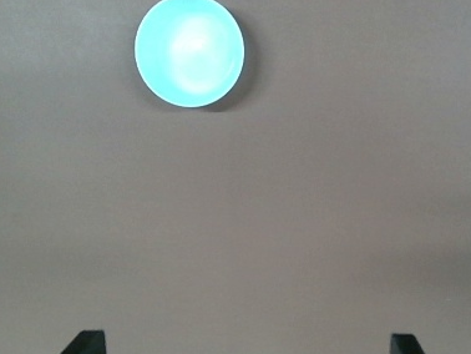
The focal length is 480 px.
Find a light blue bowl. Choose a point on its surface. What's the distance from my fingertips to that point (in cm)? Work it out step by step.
Where the fingertips would meet: at (253, 344), depth ≈ 16.4 cm
Light blue bowl: at (191, 50), depth ≈ 55.5 cm
Forward = object depth - fingertip depth = 55.5 - 16.4 = 39.1 cm
Right of the fingertips ≈ -9.7 cm
Down from the fingertips ≈ -19.6 cm
Straight-line distance = sqrt(forward^2 + right^2 + down^2) = sqrt(39.1^2 + (-9.7)^2 + (-19.6)^2) = 44.8 cm
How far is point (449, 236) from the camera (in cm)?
58.6
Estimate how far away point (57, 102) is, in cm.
57.9
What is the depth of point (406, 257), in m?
0.593
